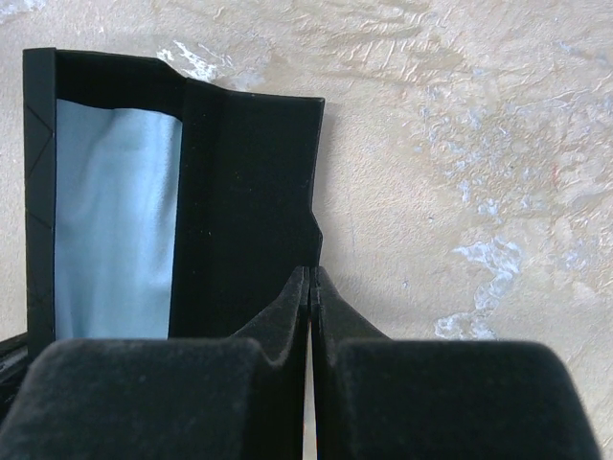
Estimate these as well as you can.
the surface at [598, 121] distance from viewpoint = 16 centimeters
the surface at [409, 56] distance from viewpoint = 16 centimeters
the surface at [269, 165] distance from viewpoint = 16 centimeters
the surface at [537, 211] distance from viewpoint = 17 centimeters
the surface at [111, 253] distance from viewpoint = 16 centimeters
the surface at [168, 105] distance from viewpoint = 15 centimeters
